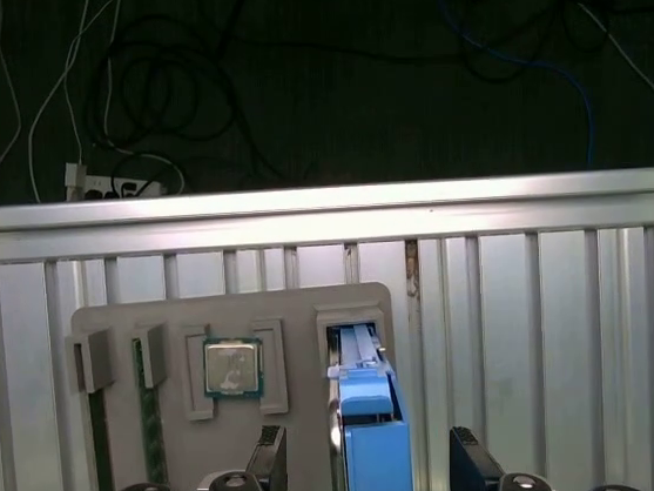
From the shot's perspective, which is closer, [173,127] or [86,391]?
[86,391]

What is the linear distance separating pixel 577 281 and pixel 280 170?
0.913 meters

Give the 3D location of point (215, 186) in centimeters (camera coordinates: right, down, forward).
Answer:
(-27.3, -14.5, 115.3)

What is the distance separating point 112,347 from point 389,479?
0.720 ft

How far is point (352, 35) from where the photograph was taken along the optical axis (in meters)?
1.141

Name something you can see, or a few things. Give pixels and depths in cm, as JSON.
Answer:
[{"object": "grey fixture tray", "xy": [351, 304], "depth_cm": 29.7}, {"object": "disk", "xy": [375, 425], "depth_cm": 14.6}, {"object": "slatted metal table", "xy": [551, 328], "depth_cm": 30.4}, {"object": "processor chip", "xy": [231, 368], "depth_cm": 28.6}, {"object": "power strip", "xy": [107, 187], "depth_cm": 114.4}, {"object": "dark floor", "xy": [317, 80], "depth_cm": 114.4}]

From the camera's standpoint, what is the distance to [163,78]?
1.159m

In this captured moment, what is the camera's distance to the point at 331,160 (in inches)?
45.01

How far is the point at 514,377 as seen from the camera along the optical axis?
0.304m

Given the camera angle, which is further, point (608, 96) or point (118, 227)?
point (608, 96)

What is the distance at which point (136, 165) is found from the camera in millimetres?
1161

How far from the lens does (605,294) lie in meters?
0.303

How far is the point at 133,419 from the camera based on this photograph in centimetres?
30.0

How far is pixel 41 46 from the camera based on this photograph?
1.175 metres

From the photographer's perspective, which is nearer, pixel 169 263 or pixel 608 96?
pixel 169 263

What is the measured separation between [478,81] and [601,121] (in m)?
0.323

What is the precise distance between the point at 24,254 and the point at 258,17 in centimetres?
100.9

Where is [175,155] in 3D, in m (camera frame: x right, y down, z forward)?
(-0.372, -0.220, 1.157)
